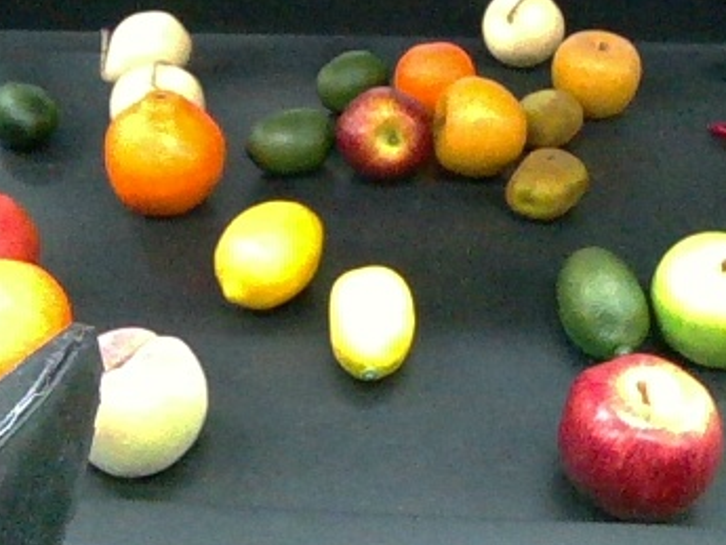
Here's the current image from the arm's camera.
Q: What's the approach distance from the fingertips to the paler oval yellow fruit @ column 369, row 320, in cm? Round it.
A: 34 cm
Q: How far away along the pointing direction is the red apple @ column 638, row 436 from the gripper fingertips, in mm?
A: 218 mm
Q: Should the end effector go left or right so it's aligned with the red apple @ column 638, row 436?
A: right
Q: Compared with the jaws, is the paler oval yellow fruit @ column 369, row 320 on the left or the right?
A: left
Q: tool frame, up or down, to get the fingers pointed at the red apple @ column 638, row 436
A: down
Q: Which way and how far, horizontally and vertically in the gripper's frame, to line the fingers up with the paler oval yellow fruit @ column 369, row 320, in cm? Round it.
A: left 2 cm and down 28 cm
